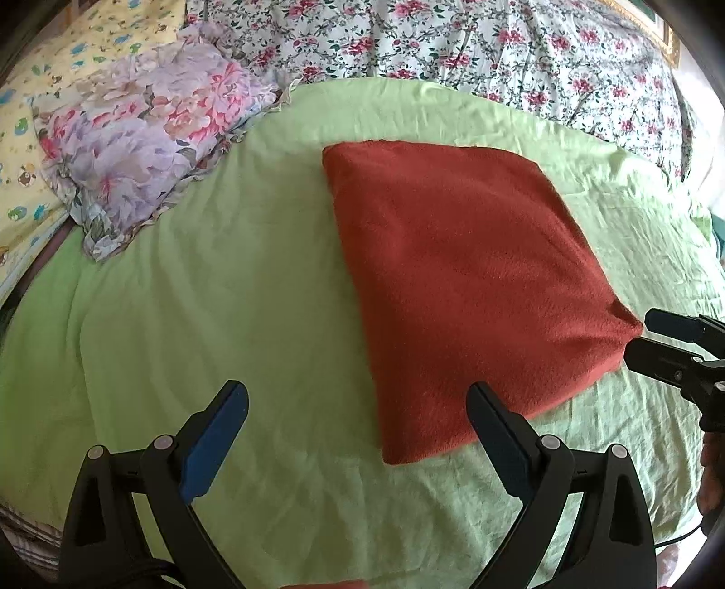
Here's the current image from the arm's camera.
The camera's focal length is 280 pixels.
[request] How far is the surface at (530, 406) from where the picture was taken? Answer in a sentence.
[reply] From where the picture was taken, the surface at (530, 406) is about 145 mm away.
[request] Could you estimate how far the surface at (385, 405) is from the camera? Answer in a sentence.
[reply] Looking through the camera, the surface at (385, 405) is about 151 mm away.
[request] The surface at (398, 88) — depth? Answer in a sentence.
[reply] The estimated depth of the surface at (398, 88) from the camera is 377 mm.
[request] In terms of distance from the camera, does the surface at (279, 91) exceed the surface at (454, 306)?
[reply] yes
[request] distance camera the surface at (338, 209)
Answer in a sentence.
[reply] By my estimate, the surface at (338, 209) is 240 mm from the camera.
[request] Looking at this photo, what's the depth of the surface at (305, 269)? Answer in a sentence.
[reply] The camera sees the surface at (305, 269) at a depth of 232 mm.
[request] From the surface at (530, 406), how far is the surface at (398, 88)? Answer in a sentence.
[reply] The 3D distance between the surface at (530, 406) and the surface at (398, 88) comes to 499 mm.
